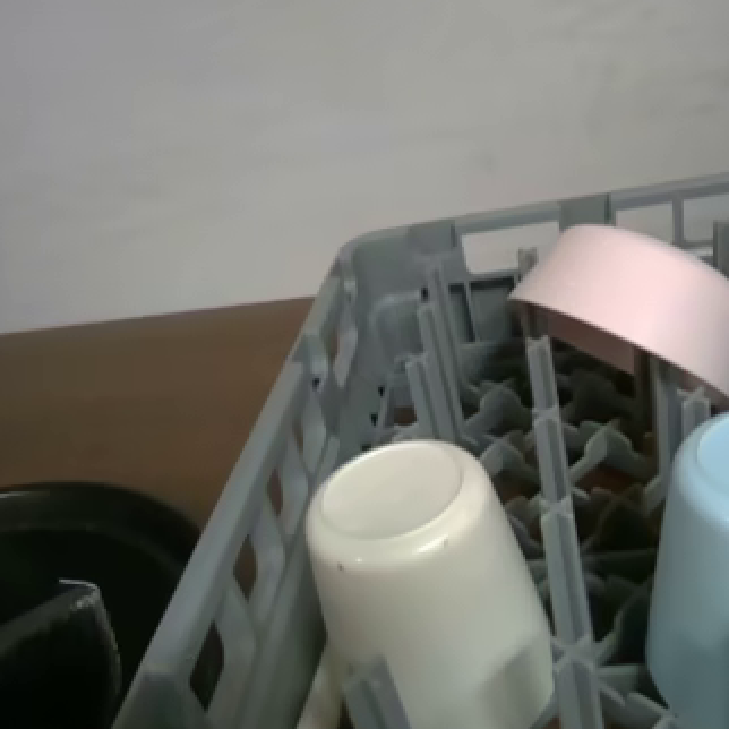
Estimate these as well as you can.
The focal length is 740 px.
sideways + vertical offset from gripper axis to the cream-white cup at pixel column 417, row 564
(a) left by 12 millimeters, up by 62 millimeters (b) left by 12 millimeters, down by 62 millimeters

(b) left by 12 millimeters, down by 62 millimeters

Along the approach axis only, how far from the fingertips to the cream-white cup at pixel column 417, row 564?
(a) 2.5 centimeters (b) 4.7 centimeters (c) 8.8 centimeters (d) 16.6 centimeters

(c) 8.8 centimeters

